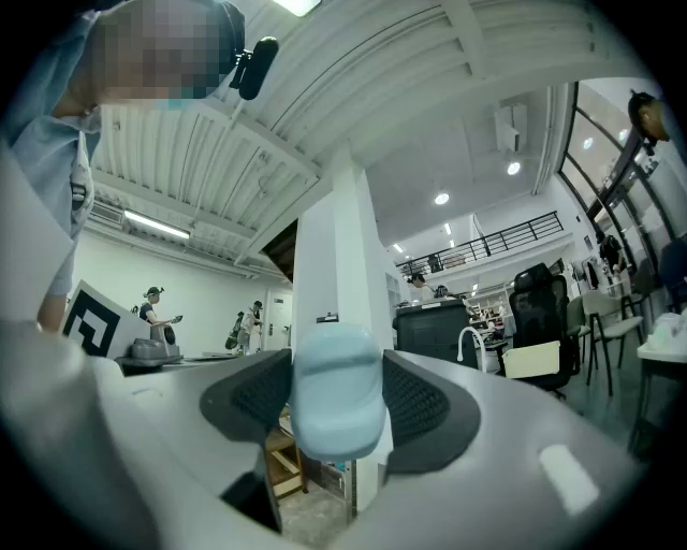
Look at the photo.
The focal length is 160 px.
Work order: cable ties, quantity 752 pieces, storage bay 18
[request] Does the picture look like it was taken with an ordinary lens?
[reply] No, it has the strong curved distortion and dark corners of a fisheye lens.
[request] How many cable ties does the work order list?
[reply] The work order lists 752 cable ties.
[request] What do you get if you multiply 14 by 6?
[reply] 14 multiplied by 6 is 84.
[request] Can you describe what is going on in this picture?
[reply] A gripper holds a smooth, rounded object between its two dark textured pads in a large indoor workspace. Several people are around the room, some wearing gear on their heads, and there are chairs, tables and a raised level with a railing. The ceiling is white and ribbed, and there are large windows on the right.
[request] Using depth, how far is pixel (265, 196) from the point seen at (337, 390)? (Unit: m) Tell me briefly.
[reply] Straight line: 2.4 metres.
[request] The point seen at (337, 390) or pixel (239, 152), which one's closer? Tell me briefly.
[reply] The point seen at (337, 390).
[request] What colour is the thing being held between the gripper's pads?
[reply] It is pale blue.
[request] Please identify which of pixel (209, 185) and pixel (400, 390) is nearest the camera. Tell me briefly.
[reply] It's pixel (400, 390).
